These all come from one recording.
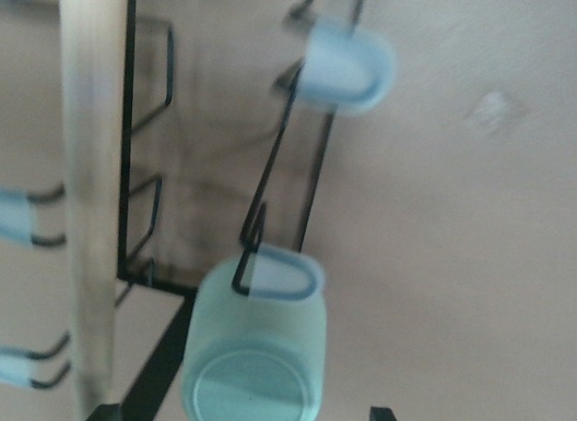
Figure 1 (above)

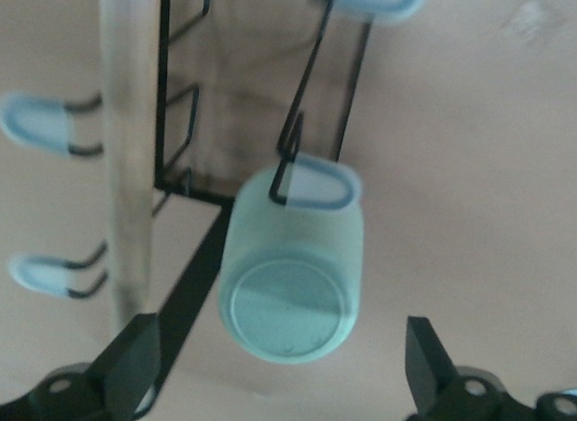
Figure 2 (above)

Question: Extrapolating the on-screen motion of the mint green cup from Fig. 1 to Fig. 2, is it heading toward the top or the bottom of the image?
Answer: The top.

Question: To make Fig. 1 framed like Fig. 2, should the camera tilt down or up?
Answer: Down.

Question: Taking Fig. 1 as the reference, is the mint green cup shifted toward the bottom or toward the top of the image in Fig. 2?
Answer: Toward the top.

